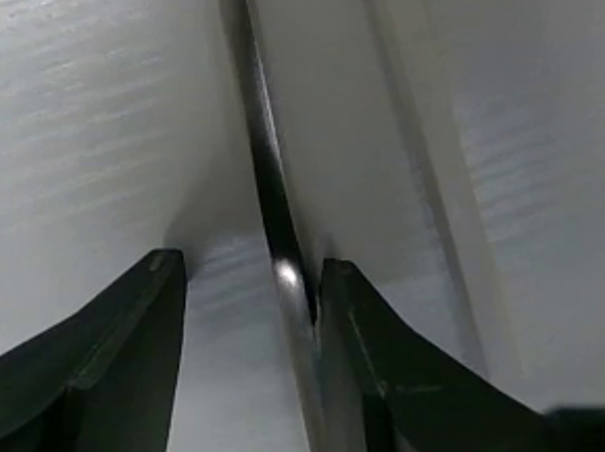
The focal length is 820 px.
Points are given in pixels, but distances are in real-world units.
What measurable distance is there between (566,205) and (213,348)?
71 mm

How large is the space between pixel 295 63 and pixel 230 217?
31mm

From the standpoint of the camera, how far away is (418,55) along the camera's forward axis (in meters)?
0.13

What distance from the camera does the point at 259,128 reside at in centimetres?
13.7

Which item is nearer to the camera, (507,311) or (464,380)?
(464,380)

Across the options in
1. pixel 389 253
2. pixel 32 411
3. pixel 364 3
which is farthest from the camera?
pixel 389 253

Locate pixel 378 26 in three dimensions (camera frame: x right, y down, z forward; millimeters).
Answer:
(12, -32, 128)

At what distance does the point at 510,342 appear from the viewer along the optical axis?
0.16 meters

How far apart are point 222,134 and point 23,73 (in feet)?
0.11

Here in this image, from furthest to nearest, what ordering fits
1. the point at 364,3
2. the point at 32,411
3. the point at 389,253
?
the point at 389,253 → the point at 364,3 → the point at 32,411

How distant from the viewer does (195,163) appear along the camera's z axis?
0.14 m

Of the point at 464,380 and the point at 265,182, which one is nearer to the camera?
the point at 464,380

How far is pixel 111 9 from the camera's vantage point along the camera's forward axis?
12.7cm

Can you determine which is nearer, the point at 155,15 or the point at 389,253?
the point at 155,15

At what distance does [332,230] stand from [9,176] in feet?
0.19

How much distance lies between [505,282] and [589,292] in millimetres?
16

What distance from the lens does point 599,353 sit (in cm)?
15.9

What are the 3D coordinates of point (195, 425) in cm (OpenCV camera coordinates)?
(-2.2, 4.1, 17.0)

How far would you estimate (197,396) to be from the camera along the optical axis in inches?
6.54

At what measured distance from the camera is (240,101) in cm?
13.5

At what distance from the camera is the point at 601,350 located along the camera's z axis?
0.522 ft

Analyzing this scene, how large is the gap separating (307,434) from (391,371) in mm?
84

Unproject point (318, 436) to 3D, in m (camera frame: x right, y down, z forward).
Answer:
(0.003, 0.043, 0.170)
